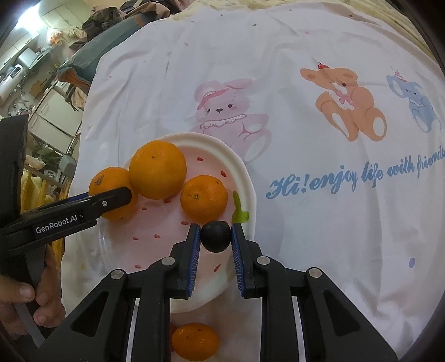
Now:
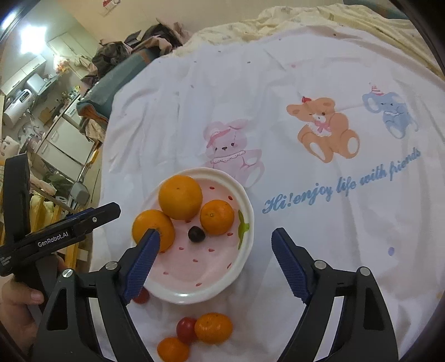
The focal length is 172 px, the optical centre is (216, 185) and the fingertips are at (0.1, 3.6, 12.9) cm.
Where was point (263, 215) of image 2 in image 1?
[268, 201]
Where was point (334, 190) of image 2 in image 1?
[359, 177]
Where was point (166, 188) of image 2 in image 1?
[139, 157]
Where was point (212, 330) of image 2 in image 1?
[193, 345]
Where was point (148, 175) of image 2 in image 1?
[127, 141]
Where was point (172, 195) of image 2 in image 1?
[145, 165]
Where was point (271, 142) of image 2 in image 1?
[280, 107]
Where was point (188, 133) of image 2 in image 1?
[177, 93]
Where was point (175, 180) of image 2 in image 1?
[153, 146]
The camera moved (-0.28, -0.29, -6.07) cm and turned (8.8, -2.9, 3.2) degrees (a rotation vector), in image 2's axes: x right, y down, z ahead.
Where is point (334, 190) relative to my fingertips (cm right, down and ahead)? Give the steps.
Same point in image 1: (359, 177)
Lens distortion: too large to triangulate
Depth ≈ 17.4 cm
Right of the camera ≈ 14.5 cm
Down from the camera ≈ 0.6 cm
From the fingertips = (right, down, depth) - fingertips = (14.5, 0.6, 17.4) - (0.1, 3.6, 12.9) = (14.4, -3.0, 4.5) cm
Would the fingertips close on that exact spot? no
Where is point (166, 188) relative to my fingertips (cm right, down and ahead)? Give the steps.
Same point in image 1: (139, 157)
Lens distortion: too large to triangulate
Depth ≈ 23.1 cm
Right of the camera ≈ -6.9 cm
Down from the camera ≈ 0.5 cm
From the fingertips = (right, down, depth) - fingertips = (-6.9, 0.5, 23.1) - (0.1, 3.6, 12.9) = (-7.0, -3.1, 10.2) cm
Would the fingertips close on that exact spot? no
